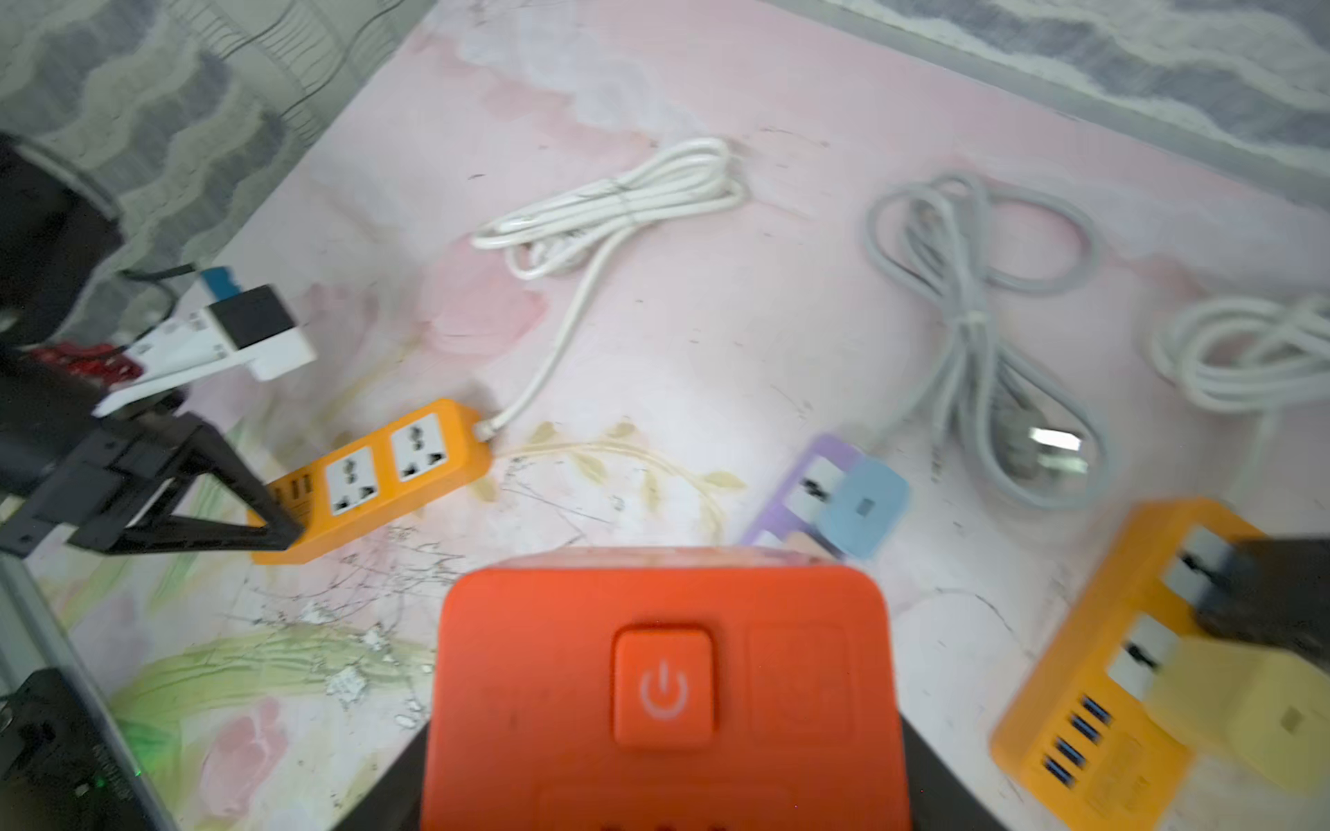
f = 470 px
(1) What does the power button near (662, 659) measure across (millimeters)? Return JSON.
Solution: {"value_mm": 12}
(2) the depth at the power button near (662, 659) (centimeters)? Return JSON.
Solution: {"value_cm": 5.6}
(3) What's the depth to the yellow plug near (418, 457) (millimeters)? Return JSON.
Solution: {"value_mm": 302}
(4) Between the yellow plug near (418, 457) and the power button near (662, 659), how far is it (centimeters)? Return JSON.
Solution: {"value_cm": 29.1}
